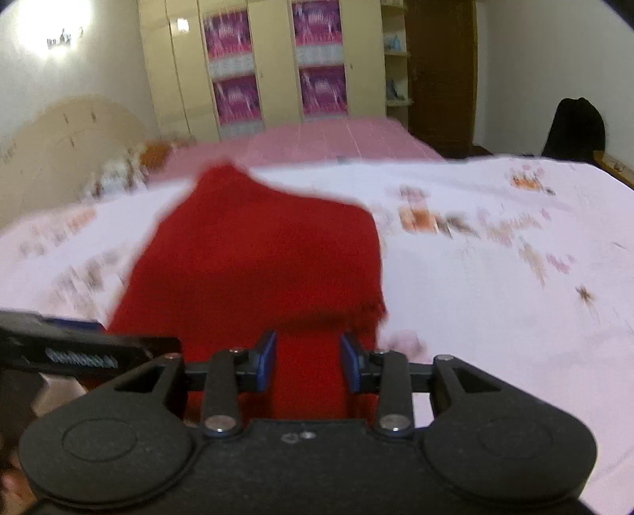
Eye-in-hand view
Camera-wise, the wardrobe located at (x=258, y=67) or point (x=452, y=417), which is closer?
Point (x=452, y=417) is closer.

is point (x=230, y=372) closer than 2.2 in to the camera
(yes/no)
No.

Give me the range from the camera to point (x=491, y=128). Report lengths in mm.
Its depth is about 2512 mm.

